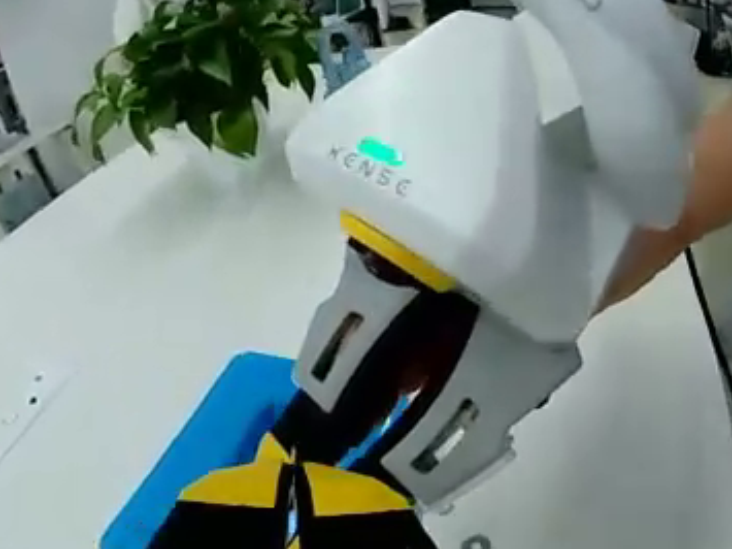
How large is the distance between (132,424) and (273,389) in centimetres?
13.2

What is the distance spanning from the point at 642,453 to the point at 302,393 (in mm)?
230

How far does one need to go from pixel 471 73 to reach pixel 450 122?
0.037ft

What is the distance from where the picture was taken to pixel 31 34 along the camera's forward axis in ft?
6.277

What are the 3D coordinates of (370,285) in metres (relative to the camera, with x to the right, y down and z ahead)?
(0.001, 0.004, 0.141)

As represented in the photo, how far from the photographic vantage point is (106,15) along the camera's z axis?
2.096 m

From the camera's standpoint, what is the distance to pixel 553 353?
0.110 meters

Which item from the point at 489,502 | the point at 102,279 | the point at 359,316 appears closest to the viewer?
the point at 359,316

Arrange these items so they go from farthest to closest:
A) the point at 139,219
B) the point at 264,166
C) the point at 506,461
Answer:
the point at 264,166 > the point at 139,219 > the point at 506,461

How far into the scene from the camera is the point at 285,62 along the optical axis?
0.522 m

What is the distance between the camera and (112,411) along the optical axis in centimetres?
31.8

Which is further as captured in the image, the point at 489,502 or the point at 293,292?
the point at 293,292

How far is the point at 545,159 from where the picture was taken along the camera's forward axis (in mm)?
68

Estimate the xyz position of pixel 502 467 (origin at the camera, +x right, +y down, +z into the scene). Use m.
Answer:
(0.043, 0.058, 0.119)

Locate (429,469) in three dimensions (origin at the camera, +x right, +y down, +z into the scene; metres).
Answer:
(0.021, 0.060, 0.125)

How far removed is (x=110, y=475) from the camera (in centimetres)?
26.6

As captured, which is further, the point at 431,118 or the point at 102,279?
the point at 102,279

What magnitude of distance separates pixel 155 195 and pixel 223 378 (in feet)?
1.791

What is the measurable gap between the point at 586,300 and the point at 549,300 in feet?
0.039

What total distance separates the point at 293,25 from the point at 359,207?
566mm

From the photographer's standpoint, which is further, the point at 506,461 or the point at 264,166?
the point at 264,166

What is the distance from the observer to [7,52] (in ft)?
6.607

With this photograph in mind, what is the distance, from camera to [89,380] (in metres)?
0.350
